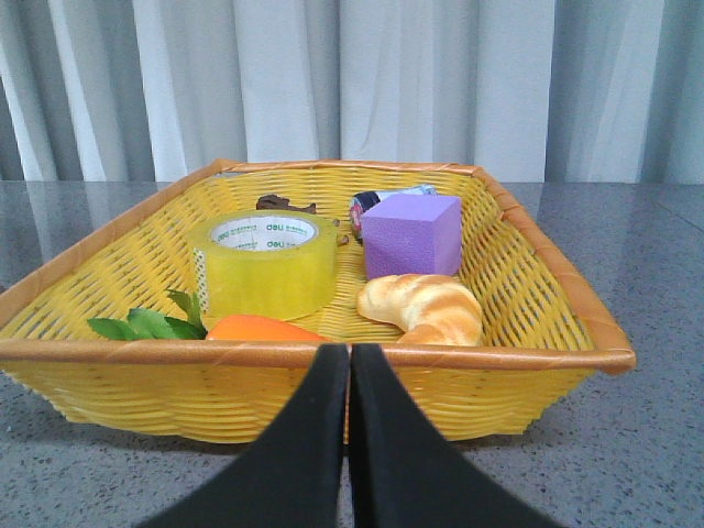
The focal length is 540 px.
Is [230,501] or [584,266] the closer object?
[230,501]

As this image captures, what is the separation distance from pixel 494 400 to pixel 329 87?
1.765 ft

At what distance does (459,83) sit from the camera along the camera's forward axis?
68.6cm

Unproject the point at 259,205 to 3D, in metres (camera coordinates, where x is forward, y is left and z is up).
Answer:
(0.512, 0.085, 0.044)

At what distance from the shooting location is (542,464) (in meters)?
0.256

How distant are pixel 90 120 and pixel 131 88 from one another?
67mm

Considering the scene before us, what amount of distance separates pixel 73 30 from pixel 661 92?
0.727m

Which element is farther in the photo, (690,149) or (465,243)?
(690,149)

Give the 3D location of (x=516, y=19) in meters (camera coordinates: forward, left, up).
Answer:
(0.630, -0.194, 0.268)

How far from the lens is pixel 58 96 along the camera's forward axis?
748mm

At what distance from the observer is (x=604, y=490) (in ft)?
0.794

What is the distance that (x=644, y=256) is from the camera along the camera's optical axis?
488mm

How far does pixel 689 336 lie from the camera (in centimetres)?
36.6

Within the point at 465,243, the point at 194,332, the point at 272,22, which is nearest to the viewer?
the point at 194,332

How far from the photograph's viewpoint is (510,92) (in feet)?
2.185

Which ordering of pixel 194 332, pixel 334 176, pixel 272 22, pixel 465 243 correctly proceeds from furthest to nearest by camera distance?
pixel 272 22
pixel 334 176
pixel 465 243
pixel 194 332

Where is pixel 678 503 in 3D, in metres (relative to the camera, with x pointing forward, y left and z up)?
(0.235, -0.143, -0.109)

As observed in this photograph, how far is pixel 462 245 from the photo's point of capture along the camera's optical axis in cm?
46.0

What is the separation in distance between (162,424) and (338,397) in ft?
0.601

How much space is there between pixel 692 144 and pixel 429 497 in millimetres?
767

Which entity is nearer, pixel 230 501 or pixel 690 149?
pixel 230 501

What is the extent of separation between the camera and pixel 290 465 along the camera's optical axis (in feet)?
0.227

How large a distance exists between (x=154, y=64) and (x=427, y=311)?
1.758ft
